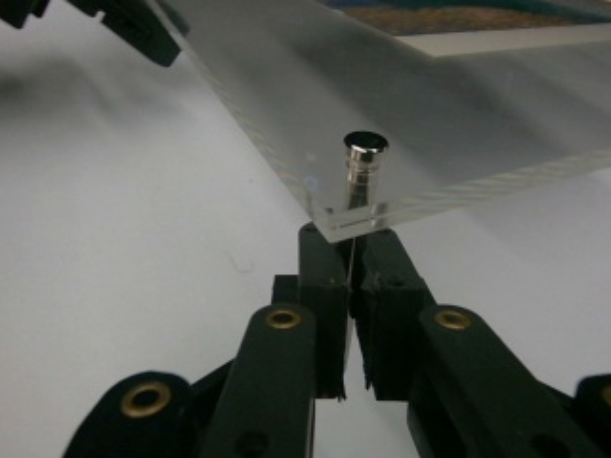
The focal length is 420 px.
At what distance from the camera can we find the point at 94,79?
0.887 feet

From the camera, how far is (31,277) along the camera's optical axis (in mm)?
175

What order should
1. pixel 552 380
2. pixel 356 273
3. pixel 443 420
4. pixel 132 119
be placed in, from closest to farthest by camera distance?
pixel 443 420 → pixel 356 273 → pixel 552 380 → pixel 132 119

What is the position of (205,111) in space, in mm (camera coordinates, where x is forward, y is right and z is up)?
(246, -59, 70)

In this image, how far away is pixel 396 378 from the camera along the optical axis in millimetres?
76

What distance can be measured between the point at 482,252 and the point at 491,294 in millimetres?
21

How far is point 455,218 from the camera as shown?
0.627 ft

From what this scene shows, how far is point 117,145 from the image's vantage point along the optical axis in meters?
0.23

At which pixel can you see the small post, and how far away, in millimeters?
(365, 165), 80 millimeters

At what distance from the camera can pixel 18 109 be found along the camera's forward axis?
0.25 m

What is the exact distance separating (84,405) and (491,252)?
16.9cm

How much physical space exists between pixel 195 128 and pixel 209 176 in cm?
4.1

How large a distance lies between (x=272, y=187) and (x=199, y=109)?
0.264ft

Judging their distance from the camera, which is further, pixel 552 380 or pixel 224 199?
pixel 224 199

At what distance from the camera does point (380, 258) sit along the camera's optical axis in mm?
82

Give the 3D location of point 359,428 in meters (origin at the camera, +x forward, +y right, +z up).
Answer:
(0.137, 0.018, -0.066)

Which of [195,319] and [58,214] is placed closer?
[195,319]

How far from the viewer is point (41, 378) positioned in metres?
0.15
